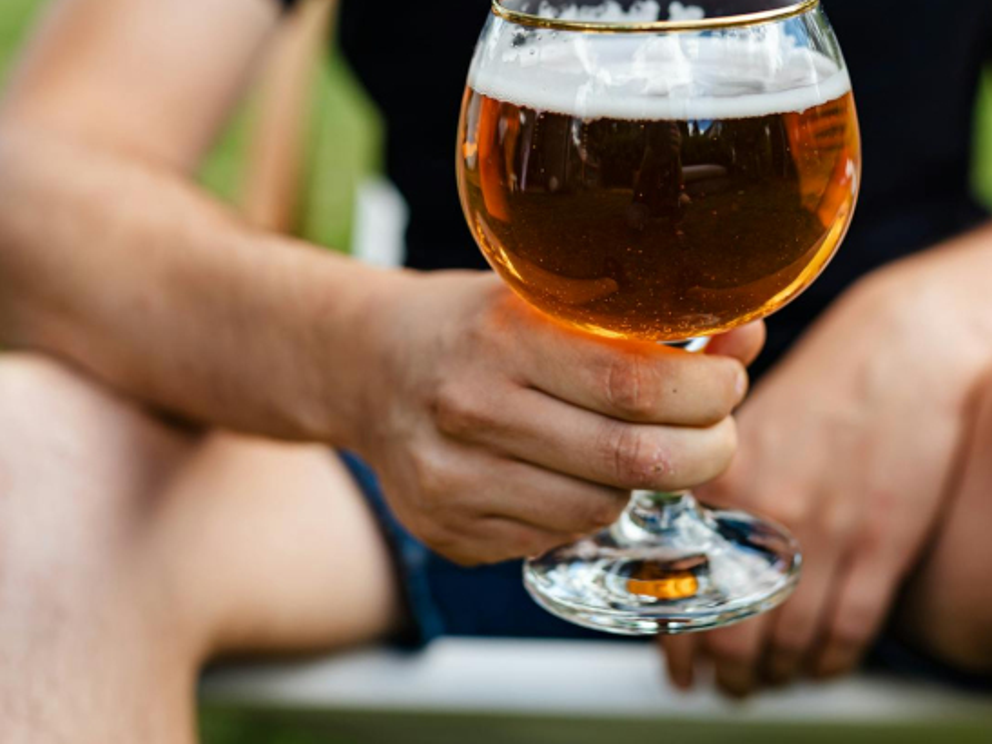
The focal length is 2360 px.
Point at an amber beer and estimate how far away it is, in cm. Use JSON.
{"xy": [659, 207], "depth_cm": 59.4}
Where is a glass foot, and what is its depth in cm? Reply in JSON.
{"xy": [666, 570], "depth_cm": 68.7}
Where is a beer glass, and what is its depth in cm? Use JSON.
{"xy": [659, 224], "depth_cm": 59.6}
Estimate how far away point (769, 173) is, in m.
0.599
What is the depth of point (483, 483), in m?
0.671
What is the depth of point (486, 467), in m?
0.669
